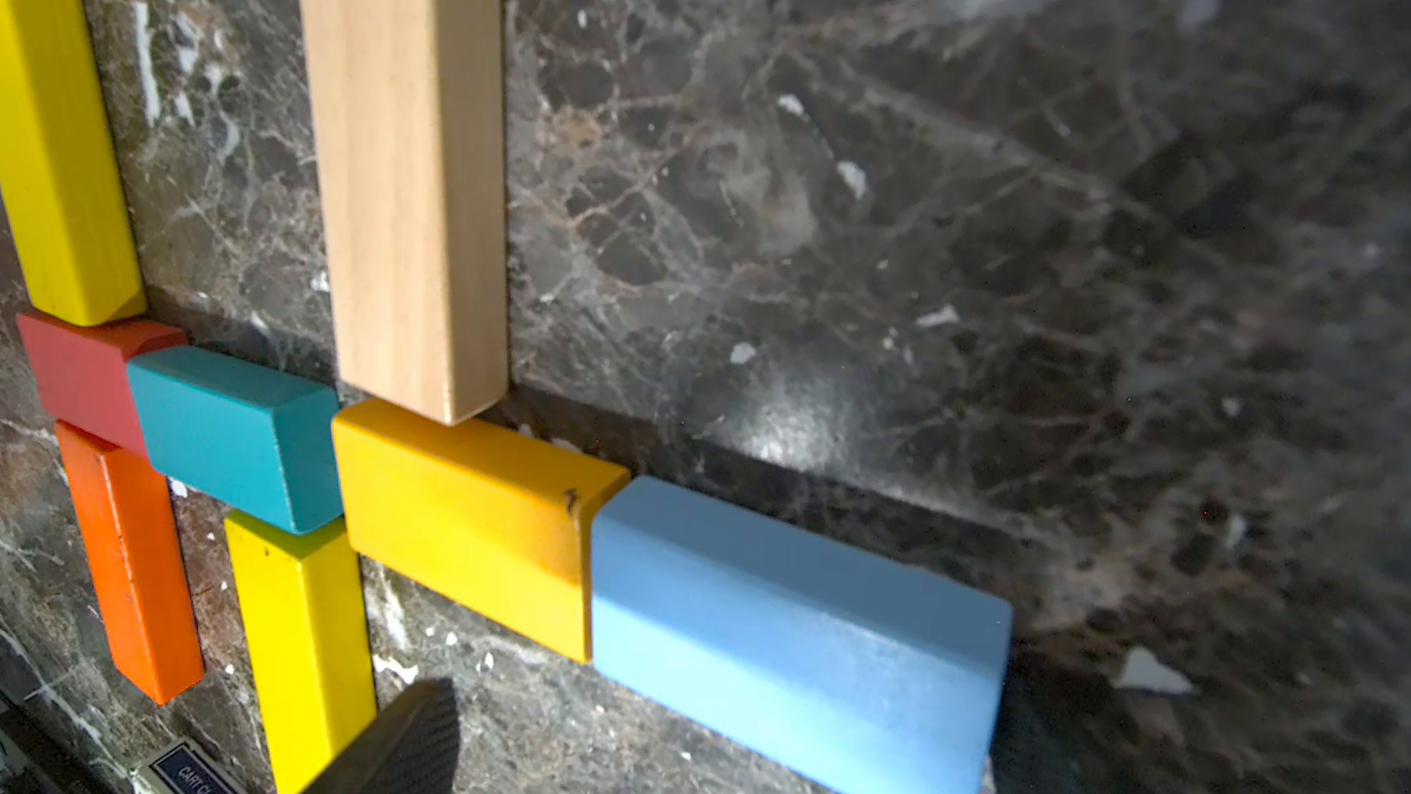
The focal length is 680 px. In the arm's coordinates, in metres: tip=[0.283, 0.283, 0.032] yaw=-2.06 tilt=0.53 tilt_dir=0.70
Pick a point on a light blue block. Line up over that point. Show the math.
Light blue block: pixel (831, 654)
Going straight down, the gripper lands at: (740, 681)
Offset right in the image ≈ 0.013 m
Offset up in the image ≈ 0.010 m
Image right, in the arm's axes = (cos(yaw), sin(yaw)) = (cos(-2.06), sin(-2.06)) = (-0.470, -0.883)
Image up, in the arm's axes = (-sin(yaw), cos(yaw)) = (0.883, -0.470)
Move = offset right × image right + offset up × image up = 0.013 × (-0.470, -0.883) + 0.010 × (0.883, -0.470) = (0.003, -0.016) m
New position = tip + move = (0.283, 0.283) + (0.003, -0.016) = (0.286, 0.267) m
Length of the move = √(0.003² + (-0.016)²) = 0.016 m
Lined up before moving (within 0.02 m)? 0.016 < 0.02, so yes
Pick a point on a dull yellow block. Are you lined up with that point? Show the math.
Dull yellow block: pixel (301, 600)
Going straight down, the gripper lands at: (740, 681)
Offset right in the image ≈ -0.112 m
Offset up in the image ≈ -0.026 m (measured in the arm's xy plane; from this camera angle, the point appears above the landing spot)
Image right, in the arm's axes = (cos(yaw), sin(yaw)) = (cos(-2.06), sin(-2.06)) = (-0.470, -0.883)
Image up, in the arm's axes = (-sin(yaw), cos(yaw)) = (0.883, -0.470)
Move = offset right × image right + offset up × image up = -0.112 × (-0.470, -0.883) + (-0.026) × (0.883, -0.470) = (0.030, 0.111) m
New position = tip + move = (0.283, 0.283) + (0.030, 0.111) = (0.313, 0.394) m
Length of the move = √(0.030² + 0.111²) = 0.115 m
Lined up (within 0.02 m)? 0.115 ≥ 0.02, so no
